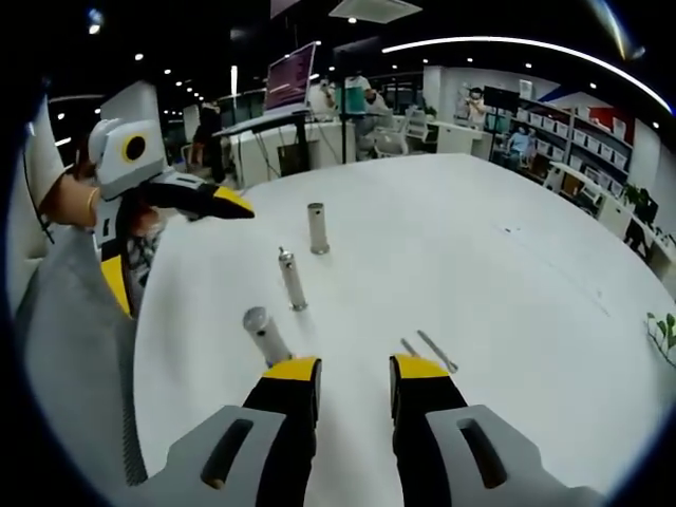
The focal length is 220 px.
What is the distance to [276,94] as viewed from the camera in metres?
0.646

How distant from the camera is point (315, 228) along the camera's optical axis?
26.9 cm

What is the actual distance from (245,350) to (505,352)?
0.806 feet

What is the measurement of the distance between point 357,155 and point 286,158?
74.3cm

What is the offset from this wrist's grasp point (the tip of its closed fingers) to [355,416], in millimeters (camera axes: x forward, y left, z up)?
(9, -1, -55)

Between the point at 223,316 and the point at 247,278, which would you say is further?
the point at 247,278

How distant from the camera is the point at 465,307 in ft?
0.690

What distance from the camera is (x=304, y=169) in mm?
875

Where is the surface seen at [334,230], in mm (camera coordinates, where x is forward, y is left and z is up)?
(336, 21, 42)

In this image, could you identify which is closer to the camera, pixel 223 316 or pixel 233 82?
pixel 223 316

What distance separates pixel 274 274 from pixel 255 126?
467 mm

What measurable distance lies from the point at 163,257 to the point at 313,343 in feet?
1.080

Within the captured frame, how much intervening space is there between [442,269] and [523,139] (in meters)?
4.821

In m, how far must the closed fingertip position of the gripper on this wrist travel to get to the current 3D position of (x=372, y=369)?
0.053

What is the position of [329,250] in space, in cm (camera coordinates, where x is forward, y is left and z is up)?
(29.5, 2.6, 1.0)

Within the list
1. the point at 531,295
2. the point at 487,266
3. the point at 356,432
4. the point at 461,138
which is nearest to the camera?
the point at 356,432

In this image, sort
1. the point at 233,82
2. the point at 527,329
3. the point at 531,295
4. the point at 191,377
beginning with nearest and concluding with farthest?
the point at 191,377, the point at 527,329, the point at 531,295, the point at 233,82

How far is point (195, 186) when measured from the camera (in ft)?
0.598

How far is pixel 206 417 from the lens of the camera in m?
0.121

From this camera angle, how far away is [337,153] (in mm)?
1954

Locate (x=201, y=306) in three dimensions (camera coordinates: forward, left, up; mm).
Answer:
(218, 173, -57)

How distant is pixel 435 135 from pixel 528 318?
378.4 centimetres

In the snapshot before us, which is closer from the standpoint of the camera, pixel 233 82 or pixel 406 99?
pixel 233 82

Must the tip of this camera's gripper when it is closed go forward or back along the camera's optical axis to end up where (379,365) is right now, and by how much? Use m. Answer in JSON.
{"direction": "forward", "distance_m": 0.043}

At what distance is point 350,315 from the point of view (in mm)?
212

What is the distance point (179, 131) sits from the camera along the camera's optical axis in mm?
3480

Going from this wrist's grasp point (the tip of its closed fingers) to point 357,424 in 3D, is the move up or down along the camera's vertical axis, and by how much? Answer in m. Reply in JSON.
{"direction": "down", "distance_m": 0.058}
